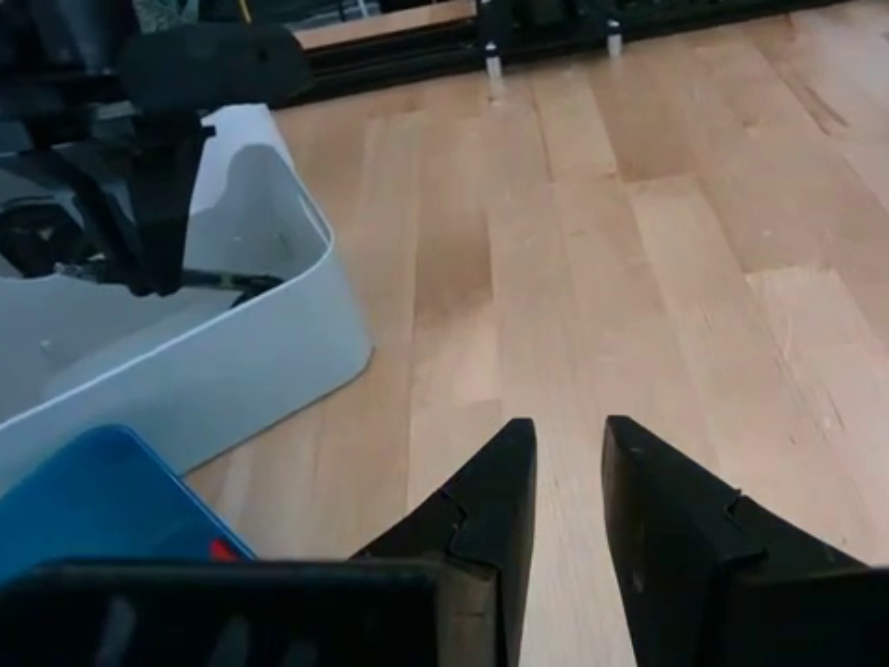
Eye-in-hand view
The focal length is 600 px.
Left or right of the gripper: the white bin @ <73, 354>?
Left.

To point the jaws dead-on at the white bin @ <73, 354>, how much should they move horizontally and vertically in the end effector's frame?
0.279 m left; 0.076 m down.

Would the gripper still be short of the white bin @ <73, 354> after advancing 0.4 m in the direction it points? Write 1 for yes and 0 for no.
0

